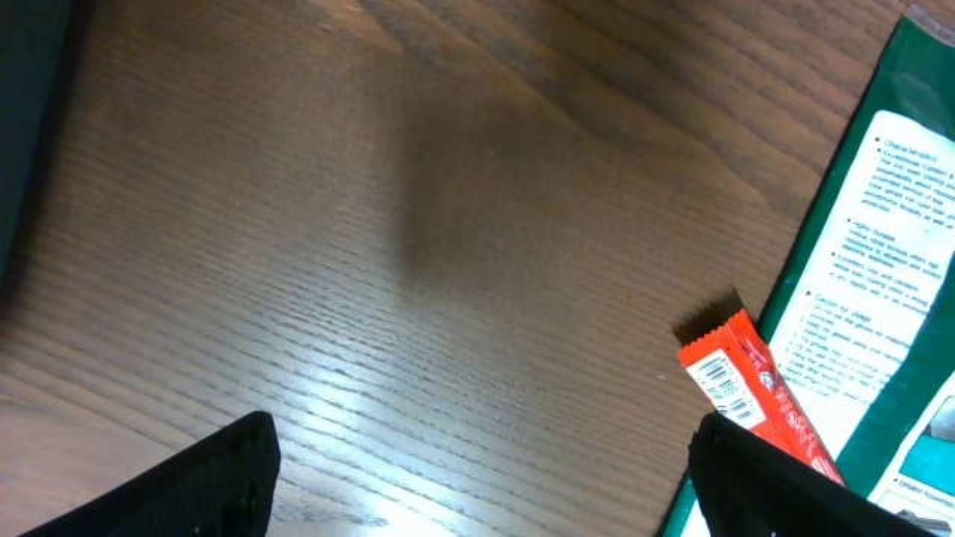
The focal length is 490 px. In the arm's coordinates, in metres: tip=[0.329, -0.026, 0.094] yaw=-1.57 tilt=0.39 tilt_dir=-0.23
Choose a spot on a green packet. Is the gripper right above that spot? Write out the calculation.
Green packet: at (857, 322)
Where the gripper would land: (456, 332)
Error right in the image ≈ 0.162 m
Error up in the image ≈ 0.006 m
Image right, in the arm's axes = (cos(yaw), sin(yaw)) = (cos(-1.57), sin(-1.57)) = (0.001, -1.000)
Image up, in the arm's axes = (-sin(yaw), cos(yaw)) = (1.000, 0.001)
Move = error right × image right + error up × image up = 0.162 × (0.001, -1.000) + 0.006 × (1.000, 0.001) = (0.006, -0.162) m
Target = tip + move = (0.329, -0.026) + (0.006, -0.162) = (0.335, -0.188) m
Distance to move = √(0.006² + (-0.162)²) = 0.162 m
Lined up (within 0.02 m)? 0.162 ≥ 0.02, so no
